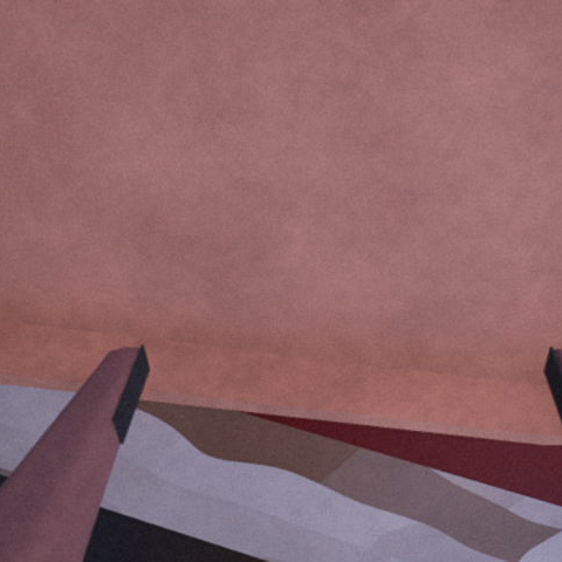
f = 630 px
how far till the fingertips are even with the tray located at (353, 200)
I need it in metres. 0.101 m
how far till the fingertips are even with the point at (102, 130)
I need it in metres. 0.102 m
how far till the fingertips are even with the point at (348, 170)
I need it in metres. 0.101 m
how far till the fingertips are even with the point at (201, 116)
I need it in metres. 0.101 m
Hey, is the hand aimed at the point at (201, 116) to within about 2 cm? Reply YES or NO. NO
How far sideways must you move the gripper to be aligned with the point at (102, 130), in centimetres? 8.7 cm to the left
